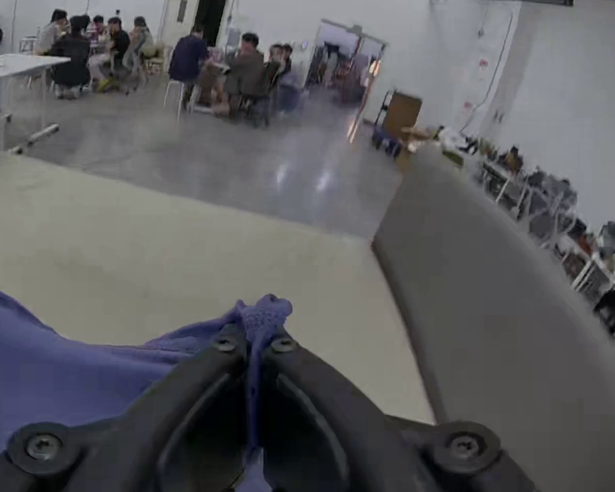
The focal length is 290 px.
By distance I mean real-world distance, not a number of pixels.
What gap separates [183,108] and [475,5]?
7700 millimetres

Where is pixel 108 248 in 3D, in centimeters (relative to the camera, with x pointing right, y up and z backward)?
(-63.1, -2.9, -79.7)

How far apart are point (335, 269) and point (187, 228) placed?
23.24 inches

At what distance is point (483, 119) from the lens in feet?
19.59

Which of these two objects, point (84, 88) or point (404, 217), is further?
point (84, 88)

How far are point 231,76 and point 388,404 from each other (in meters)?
3.95

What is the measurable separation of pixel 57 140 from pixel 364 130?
5.96 meters

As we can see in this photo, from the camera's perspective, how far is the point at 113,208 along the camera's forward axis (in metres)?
0.94

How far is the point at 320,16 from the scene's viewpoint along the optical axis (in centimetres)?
511.8

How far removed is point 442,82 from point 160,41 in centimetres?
701.9

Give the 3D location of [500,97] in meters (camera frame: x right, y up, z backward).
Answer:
(4.854, 3.258, -5.610)

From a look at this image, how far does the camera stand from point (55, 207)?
0.80 meters

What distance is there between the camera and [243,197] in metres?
2.41

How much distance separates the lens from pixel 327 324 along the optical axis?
3.043 feet

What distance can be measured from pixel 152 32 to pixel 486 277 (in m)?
7.18

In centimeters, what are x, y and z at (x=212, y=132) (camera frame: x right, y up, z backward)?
(-115.7, 139.0, -330.1)

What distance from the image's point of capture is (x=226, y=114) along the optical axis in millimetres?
3889

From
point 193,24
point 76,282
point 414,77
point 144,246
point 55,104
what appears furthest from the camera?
point 414,77

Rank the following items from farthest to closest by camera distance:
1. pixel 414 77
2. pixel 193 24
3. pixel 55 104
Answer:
pixel 414 77 > pixel 193 24 > pixel 55 104

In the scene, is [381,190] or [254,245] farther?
[381,190]

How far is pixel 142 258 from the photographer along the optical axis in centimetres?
83.8

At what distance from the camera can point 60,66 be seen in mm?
2236

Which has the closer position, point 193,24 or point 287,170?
point 287,170
